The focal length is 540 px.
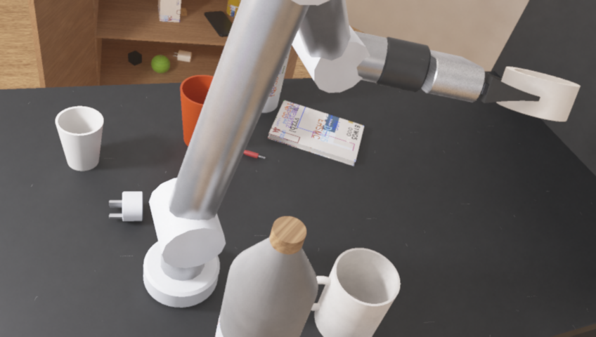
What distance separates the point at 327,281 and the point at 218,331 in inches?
7.17

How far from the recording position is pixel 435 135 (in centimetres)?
114.7

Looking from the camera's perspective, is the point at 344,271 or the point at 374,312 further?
the point at 344,271

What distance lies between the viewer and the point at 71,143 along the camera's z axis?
0.823 meters

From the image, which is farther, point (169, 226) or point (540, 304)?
point (540, 304)

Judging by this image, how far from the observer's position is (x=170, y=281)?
0.722 meters

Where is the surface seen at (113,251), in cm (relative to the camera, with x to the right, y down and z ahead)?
(-26.6, 12.0, 77.8)

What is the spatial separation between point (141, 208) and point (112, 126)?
0.230m

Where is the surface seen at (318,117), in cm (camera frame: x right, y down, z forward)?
(4.2, -10.3, 108.7)

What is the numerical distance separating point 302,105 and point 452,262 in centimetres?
44.2

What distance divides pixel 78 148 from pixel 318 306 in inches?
17.21

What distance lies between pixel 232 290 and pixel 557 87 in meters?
0.488

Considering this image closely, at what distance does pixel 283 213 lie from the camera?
90.0 centimetres

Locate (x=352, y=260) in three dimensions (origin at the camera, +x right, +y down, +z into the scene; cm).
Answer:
(7.6, 12.8, 74.8)

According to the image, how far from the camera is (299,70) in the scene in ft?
9.577

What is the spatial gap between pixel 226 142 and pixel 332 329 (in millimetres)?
316

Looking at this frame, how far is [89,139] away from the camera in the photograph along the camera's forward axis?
0.825 metres

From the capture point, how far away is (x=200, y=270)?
735mm

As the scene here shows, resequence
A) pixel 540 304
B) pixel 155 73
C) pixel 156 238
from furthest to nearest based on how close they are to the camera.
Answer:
1. pixel 155 73
2. pixel 540 304
3. pixel 156 238

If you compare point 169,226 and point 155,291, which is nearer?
point 169,226

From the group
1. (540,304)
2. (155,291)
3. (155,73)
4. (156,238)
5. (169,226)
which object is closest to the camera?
(169,226)

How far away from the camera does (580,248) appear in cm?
99.0

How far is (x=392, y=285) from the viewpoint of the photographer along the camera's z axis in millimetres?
725
